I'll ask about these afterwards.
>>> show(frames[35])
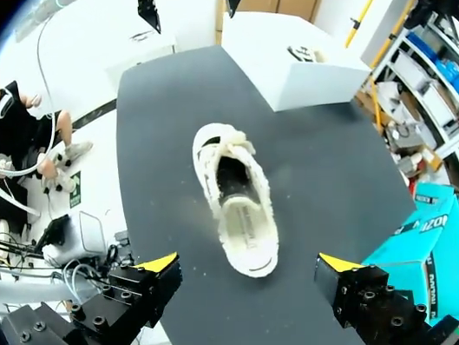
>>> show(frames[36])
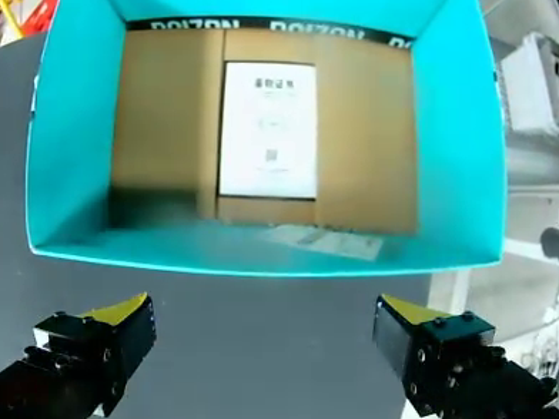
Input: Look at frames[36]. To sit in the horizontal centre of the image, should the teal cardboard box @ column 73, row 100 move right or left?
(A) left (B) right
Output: B
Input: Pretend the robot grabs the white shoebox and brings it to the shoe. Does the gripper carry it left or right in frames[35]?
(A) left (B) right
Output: A
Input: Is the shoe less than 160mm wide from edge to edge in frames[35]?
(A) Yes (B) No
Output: A
